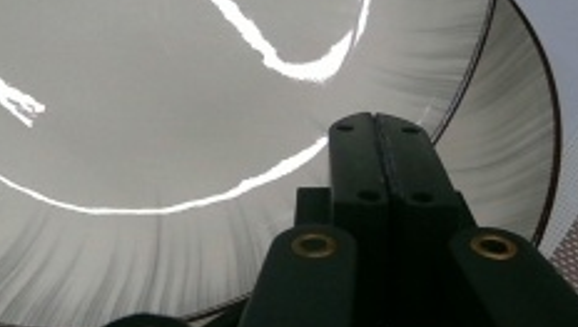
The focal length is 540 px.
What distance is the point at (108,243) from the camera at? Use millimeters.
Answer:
About 139 millimeters.
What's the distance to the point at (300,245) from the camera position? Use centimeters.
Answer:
About 7.2 centimeters.
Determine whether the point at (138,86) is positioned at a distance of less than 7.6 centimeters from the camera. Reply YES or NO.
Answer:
NO.
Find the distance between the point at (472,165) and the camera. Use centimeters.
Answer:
About 13.7 centimeters.
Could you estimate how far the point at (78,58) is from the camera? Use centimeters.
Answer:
About 16.1 centimeters.
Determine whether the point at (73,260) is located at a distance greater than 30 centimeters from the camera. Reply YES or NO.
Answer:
NO.
